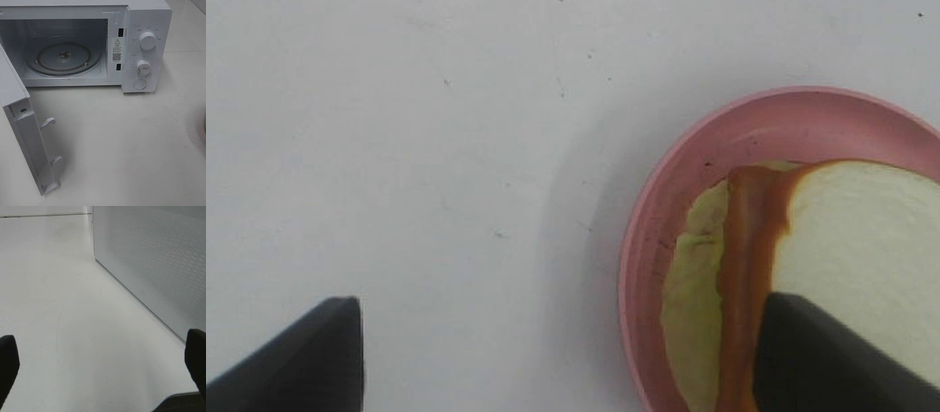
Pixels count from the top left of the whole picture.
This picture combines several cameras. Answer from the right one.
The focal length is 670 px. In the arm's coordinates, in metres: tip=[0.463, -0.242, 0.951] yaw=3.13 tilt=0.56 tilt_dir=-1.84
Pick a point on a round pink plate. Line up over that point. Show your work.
Round pink plate: pixel (636, 263)
Going straight down, the gripper lands at: (481, 309)
Error right in the image ≈ 0.072 m
Error up in the image ≈ 0.022 m
Image right, in the arm's axes = (cos(yaw), sin(yaw)) = (cos(3.13), sin(3.13)) = (-1.000, 0.012)
Image up, in the arm's axes = (-sin(yaw), cos(yaw)) = (-0.012, -1.000)
Move = error right · image right + error up · image up = 0.072 · (-1.000, 0.012) + 0.022 · (-0.012, -1.000) = (-0.072, -0.021) m
Target = tip + move = (0.463, -0.242) + (-0.072, -0.021) = (0.391, -0.263) m
Length of the move = √((-0.072)² + (-0.021)²) = 0.075 m
Lined up already (within 0.02 m)? 0.075 ≥ 0.02, so no
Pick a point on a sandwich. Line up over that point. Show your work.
Sandwich: pixel (870, 250)
Going straight down, the gripper lands at: (481, 309)
Error right in the image ≈ 0.168 m
Error up in the image ≈ 0.028 m
Image right, in the arm's axes = (cos(yaw), sin(yaw)) = (cos(3.13), sin(3.13)) = (-1.000, 0.012)
Image up, in the arm's axes = (-sin(yaw), cos(yaw)) = (-0.012, -1.000)
Move = error right · image right + error up · image up = 0.168 · (-1.000, 0.012) + 0.028 · (-0.012, -1.000) = (-0.168, -0.026) m
Target = tip + move = (0.463, -0.242) + (-0.168, -0.026) = (0.295, -0.268) m
Length of the move = √((-0.168)² + (-0.026)²) = 0.170 m
Lined up already (within 0.02 m)? 0.170 ≥ 0.02, so no
